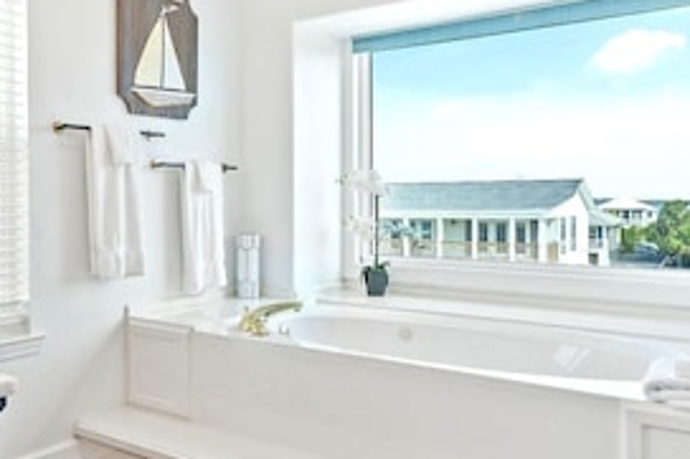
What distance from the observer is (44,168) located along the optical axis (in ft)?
8.45

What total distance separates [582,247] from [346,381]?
4.66 ft

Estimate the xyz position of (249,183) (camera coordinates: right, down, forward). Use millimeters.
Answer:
(-508, -237, 3694)

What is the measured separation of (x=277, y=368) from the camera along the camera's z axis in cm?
268

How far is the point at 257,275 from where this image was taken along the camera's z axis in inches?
143

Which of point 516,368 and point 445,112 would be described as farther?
point 445,112

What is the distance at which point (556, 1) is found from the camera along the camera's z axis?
3357 mm

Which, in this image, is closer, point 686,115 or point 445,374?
point 445,374

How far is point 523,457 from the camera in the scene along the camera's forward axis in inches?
90.3

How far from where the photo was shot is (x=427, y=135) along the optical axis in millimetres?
3750

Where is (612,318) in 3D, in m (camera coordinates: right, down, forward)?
(1.02, 0.35, 3.20)

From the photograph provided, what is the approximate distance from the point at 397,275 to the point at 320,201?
53 cm

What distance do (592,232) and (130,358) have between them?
6.80 feet

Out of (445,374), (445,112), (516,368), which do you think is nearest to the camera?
(445,374)

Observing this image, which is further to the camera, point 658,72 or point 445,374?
point 658,72

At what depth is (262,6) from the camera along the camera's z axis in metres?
3.61

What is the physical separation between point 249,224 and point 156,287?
0.73m

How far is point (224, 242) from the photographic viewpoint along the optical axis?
3.62 m

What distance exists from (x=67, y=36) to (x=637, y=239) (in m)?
2.49

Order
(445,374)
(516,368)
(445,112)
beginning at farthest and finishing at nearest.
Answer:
(445,112) > (516,368) > (445,374)

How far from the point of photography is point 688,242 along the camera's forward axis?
324 centimetres

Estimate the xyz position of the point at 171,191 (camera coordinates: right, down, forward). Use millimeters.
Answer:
(-805, -174, 3210)

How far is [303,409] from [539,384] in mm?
811
